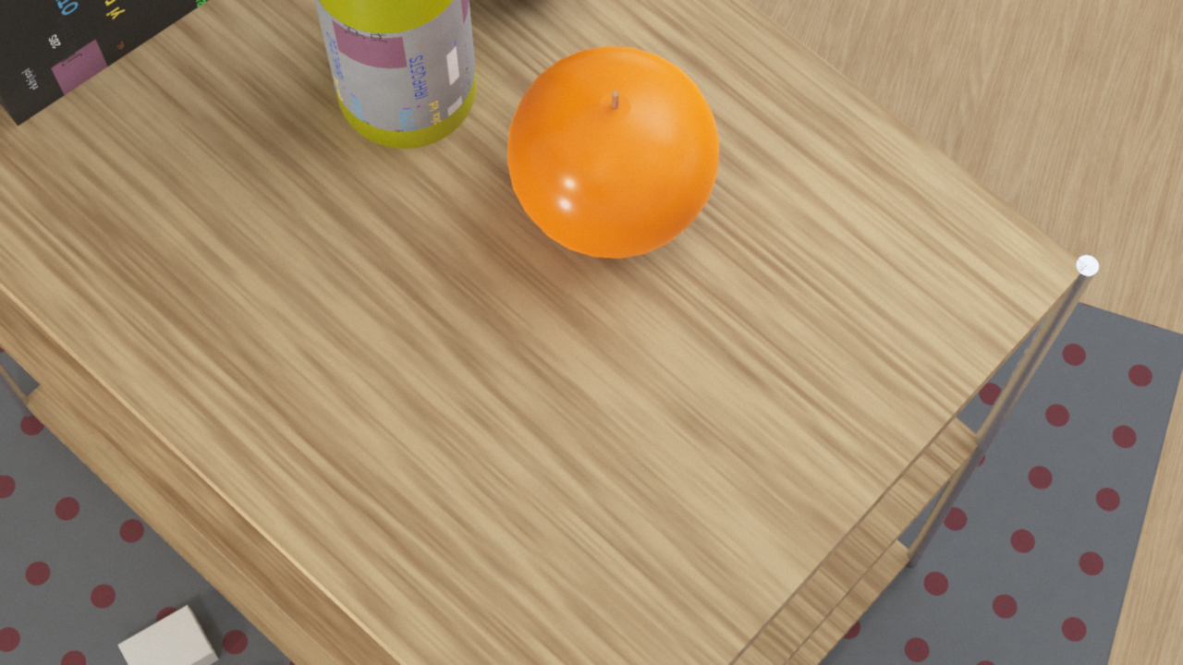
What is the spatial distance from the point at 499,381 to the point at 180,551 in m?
0.482

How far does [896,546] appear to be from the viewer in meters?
1.195

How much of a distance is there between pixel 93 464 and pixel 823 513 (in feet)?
1.961

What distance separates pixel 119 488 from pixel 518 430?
512 millimetres

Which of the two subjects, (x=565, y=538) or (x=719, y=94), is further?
(x=719, y=94)

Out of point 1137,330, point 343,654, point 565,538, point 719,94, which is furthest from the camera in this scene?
point 1137,330

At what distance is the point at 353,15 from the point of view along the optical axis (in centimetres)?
71.2

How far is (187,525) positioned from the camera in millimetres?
1197

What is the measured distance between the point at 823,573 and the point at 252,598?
378 millimetres

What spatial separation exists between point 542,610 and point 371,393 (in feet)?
0.350

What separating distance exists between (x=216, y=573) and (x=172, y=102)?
444mm

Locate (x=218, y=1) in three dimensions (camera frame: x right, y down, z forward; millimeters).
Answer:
(-153, -136, 830)

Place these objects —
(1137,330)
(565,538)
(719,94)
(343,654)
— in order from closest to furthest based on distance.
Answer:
(565,538) → (719,94) → (343,654) → (1137,330)

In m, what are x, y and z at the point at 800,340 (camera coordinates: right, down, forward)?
(0.081, 0.003, 0.777)

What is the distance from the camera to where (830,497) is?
755 millimetres

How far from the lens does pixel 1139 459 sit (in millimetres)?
1232

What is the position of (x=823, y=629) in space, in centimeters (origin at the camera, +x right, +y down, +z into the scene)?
(13.5, 17.3, 117.7)

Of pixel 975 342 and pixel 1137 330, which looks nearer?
pixel 975 342

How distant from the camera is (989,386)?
124.9cm

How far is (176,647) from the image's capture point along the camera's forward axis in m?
1.164

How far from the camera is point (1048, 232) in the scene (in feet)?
6.708

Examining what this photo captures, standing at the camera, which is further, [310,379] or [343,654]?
[343,654]

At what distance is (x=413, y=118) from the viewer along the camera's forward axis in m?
0.783
